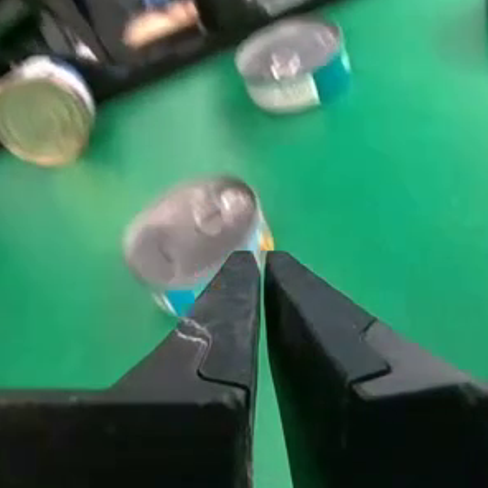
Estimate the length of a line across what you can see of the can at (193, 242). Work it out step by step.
True span ≈ 7.8 cm
Endpoints: (138, 277), (257, 202)
Apparent span = √((257 - 138)² + (277 - 202)²) = 141 px
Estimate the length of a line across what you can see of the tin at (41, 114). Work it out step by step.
True span ≈ 8.9 cm
Endpoints: (26, 160), (58, 63)
Apparent span = √((58 - 26)² + (160 - 63)²) = 102 px
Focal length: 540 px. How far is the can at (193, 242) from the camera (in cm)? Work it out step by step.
Depth = focal length · true span / apparent span = 540 · 7.8 / 141 = 29.9 cm
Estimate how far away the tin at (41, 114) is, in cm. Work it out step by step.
Depth = focal length · true span / apparent span = 540 · 8.9 / 102 = 47.1 cm
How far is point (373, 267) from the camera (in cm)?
28.6
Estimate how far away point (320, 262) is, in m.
0.30
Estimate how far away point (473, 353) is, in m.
0.23
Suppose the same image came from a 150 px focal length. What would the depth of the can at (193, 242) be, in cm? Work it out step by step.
Depth = focal length · true span / apparent span = 150 · 7.8 / 141 = 8.3 cm
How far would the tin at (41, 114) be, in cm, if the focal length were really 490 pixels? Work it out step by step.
Depth = focal length · true span / apparent span = 490 · 8.9 / 102 = 42.8 cm
